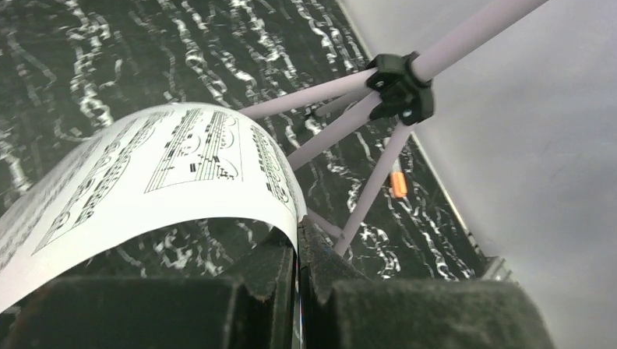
**Question:** Between the surface at x=579, y=258 and the surface at x=200, y=228, which is further from where the shot was taken?
**Answer:** the surface at x=579, y=258

**Question:** Which one is farther, camera-wise: the surface at x=533, y=52 or the surface at x=179, y=307?
**Answer:** the surface at x=533, y=52

**Question:** Depth ordering question: the surface at x=211, y=224 in front of the surface at x=516, y=151 relative to the camera?
**Answer:** yes

